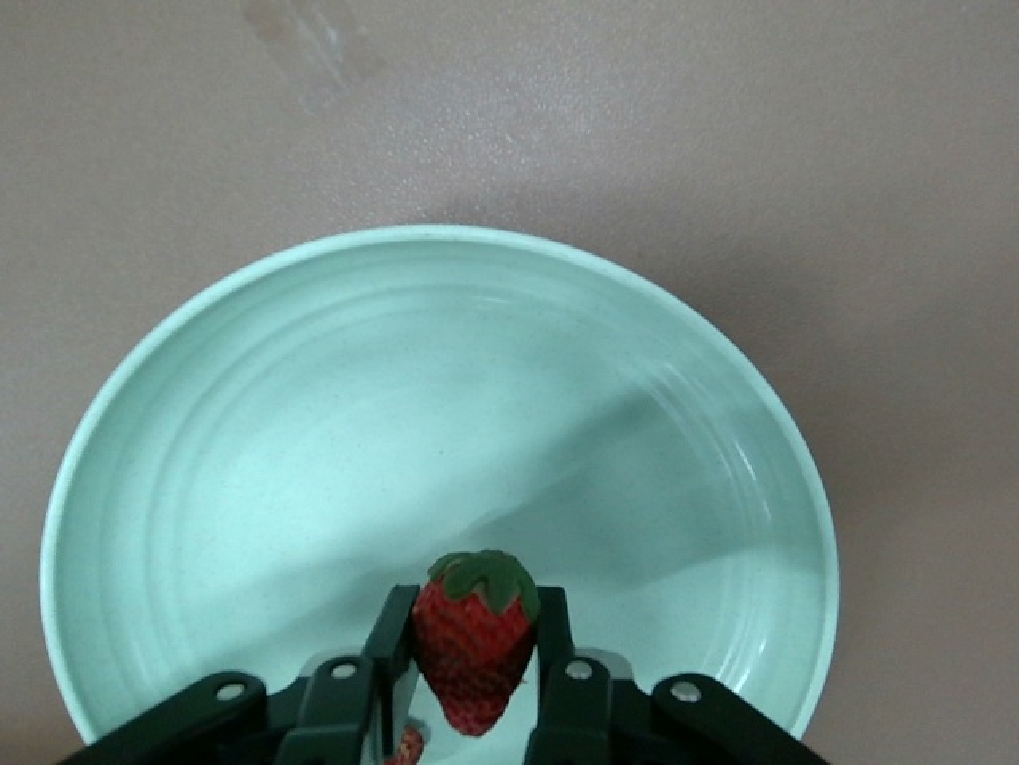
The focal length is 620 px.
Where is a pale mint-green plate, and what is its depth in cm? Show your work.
Pixel: (384, 399)
Opposite edges: (57, 484), (818, 479)
Span in the image = √((818 − 57)² + (484 − 479)²) = 761 px
True span ≈ 17.9 cm
Distance = focal length × true span ÷ span in the image = 620 × 17.9 ÷ 761 = 14.6 cm
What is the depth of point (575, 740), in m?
0.090
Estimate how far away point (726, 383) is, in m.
0.148
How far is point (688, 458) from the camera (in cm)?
16.3
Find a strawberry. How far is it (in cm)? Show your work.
Pixel: (475, 609)
Opposite edges: (476, 553), (476, 735)
Span in the image = 735 − 553 = 182 px
True span ≈ 4.1 cm
Distance = focal length × true span ÷ span in the image = 620 × 4.1 ÷ 182 = 14.0 cm
